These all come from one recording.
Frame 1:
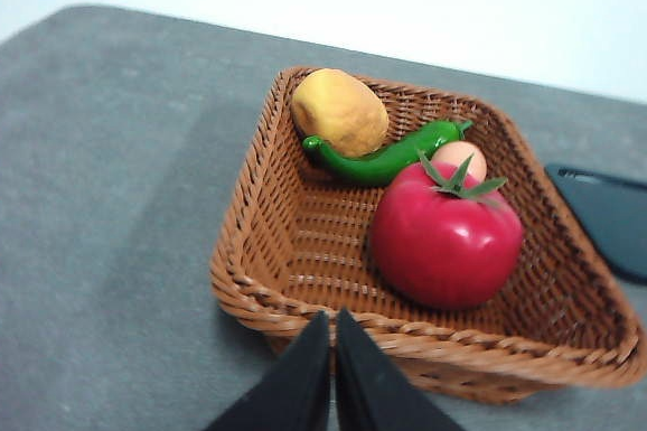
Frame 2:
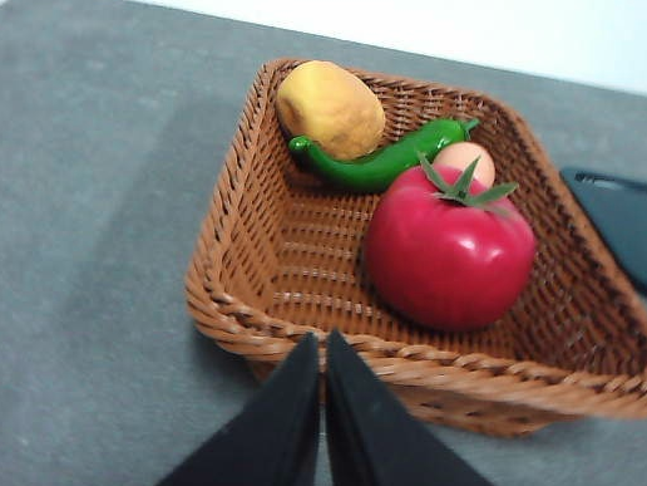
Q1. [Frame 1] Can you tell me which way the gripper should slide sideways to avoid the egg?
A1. left

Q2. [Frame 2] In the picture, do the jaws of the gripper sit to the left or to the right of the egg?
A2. left

